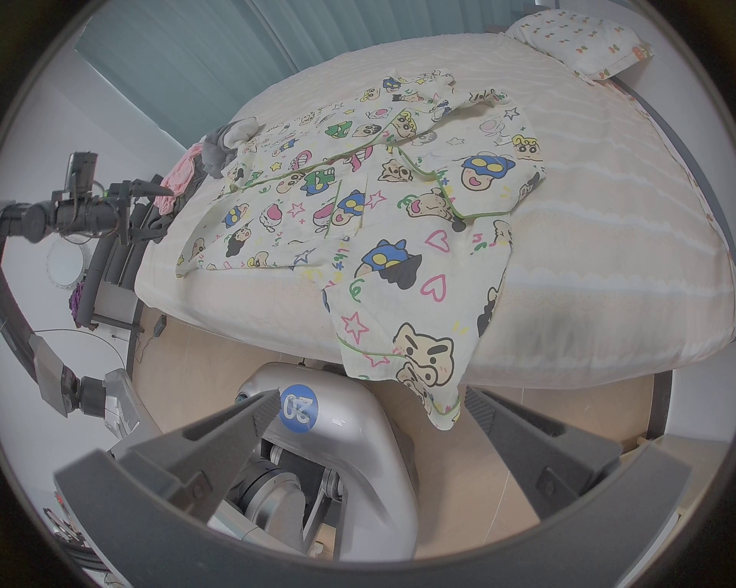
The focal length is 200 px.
Which is more close to camera, the point at <543, 342> or the point at <200, 272>?
[a] the point at <200, 272> [b] the point at <543, 342>
[b] the point at <543, 342>
How long would a straight line from the point at <368, 309> to the point at <421, 472> be?
[a] 579 mm [b] 276 mm
[a] 579 mm
How far back is the point at <216, 366> relative to the point at <421, 472>, as seen by the camera?
[a] 374 mm [b] 550 mm [c] 255 mm [d] 174 mm
[a] 374 mm
From the camera, how far is the point at <259, 288>?
[a] 1544 mm [b] 235 mm [c] 824 mm [d] 440 mm
[b] 235 mm
What's the z-distance of the point at <427, 155> from the camera?
[a] 211 mm [b] 318 mm [c] 479 mm
[a] 211 mm
Depth of the point at <368, 309> from the viewer?
[a] 57 mm [b] 34 mm [c] 166 mm [d] 97 mm
[c] 166 mm
